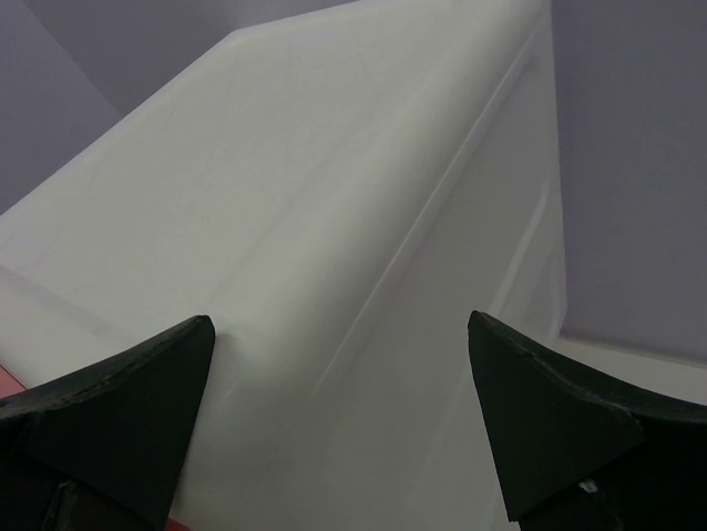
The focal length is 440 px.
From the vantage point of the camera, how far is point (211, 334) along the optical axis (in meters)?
0.14

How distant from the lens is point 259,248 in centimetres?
18.1

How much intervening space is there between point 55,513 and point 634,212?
0.47 meters

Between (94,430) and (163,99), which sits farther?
(163,99)

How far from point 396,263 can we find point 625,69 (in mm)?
271

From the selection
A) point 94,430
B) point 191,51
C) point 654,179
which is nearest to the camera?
point 94,430

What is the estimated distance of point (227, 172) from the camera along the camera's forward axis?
239mm

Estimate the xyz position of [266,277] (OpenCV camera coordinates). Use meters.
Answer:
(-0.033, 0.005, 0.167)

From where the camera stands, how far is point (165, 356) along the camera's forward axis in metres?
0.11

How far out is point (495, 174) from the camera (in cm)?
25.7

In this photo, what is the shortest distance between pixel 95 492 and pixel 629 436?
93 mm

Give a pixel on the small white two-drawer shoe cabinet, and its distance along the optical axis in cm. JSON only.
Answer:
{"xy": [332, 198], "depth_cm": 18.6}

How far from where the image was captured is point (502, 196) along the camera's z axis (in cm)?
26.9

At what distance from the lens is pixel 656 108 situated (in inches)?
12.98

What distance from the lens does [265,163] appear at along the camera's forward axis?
230 mm

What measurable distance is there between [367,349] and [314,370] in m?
0.03

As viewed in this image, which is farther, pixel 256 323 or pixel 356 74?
pixel 356 74

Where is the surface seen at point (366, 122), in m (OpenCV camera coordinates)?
(0.006, -0.072, 0.220)
